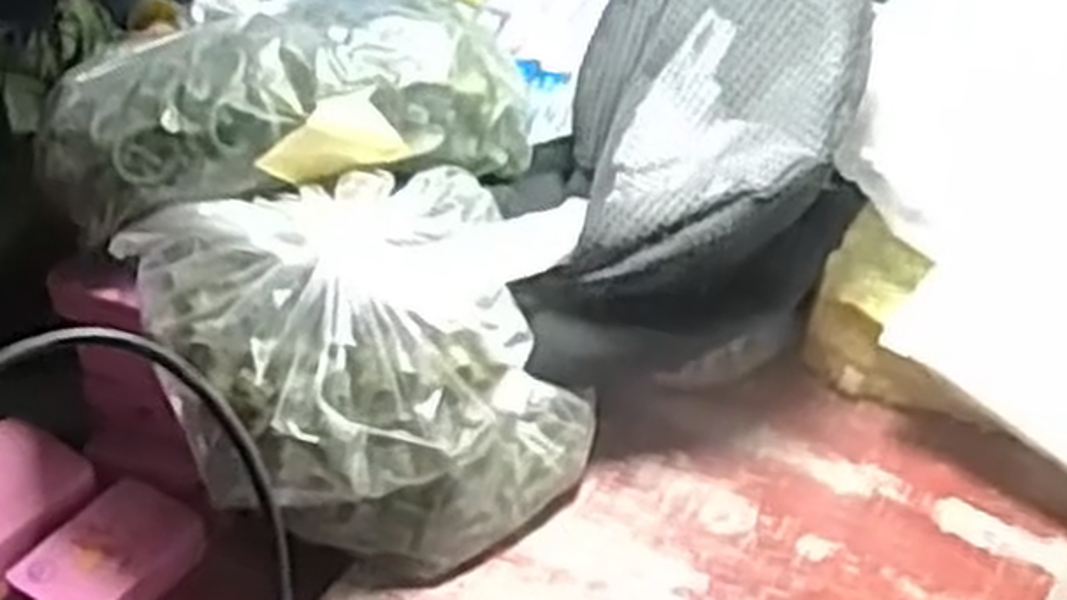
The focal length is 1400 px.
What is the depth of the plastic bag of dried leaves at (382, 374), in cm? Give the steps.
Edges: (112, 249), (570, 249)
Physical size: about 17.2 cm
Size in the image = 570 - 112 = 458 px
Distance from the camera = focal length * physical size / size in the image = 1400 * 17.2 / 458 = 52.6 cm
